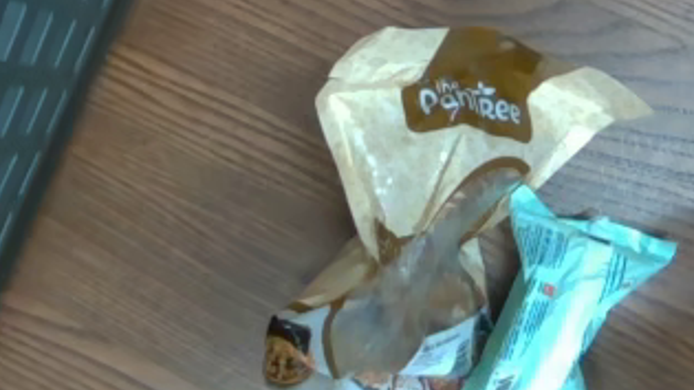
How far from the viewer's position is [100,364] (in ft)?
1.404

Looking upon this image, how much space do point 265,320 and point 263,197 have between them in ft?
0.229

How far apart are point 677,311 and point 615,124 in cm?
10.2

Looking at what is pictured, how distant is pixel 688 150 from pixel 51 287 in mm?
367

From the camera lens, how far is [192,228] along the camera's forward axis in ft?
1.355

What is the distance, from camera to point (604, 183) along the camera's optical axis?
37.2 cm

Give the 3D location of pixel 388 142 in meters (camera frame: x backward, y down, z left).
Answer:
(-0.325, -0.024, -0.019)

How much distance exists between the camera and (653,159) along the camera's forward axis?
367mm

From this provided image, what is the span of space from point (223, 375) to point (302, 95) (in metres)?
0.166

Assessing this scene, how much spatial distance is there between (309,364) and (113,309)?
157mm

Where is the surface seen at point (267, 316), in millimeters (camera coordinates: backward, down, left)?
(-408, 68, 45)

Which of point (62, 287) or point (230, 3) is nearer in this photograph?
point (230, 3)

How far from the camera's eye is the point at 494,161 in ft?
1.097

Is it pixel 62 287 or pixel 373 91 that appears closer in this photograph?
pixel 373 91

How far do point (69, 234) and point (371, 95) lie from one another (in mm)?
215

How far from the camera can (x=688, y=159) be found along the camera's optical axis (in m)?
0.364

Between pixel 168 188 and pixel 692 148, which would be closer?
pixel 692 148

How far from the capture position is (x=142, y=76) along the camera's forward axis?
41.4 cm

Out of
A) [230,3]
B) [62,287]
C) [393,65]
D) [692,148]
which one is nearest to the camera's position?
[393,65]

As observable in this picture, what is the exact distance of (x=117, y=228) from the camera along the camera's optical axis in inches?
16.58

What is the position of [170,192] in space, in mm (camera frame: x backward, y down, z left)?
(-414, -1, 101)

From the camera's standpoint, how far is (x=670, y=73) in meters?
0.364

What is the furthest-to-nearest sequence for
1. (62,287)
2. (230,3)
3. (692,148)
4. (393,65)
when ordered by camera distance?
(62,287) → (230,3) → (692,148) → (393,65)
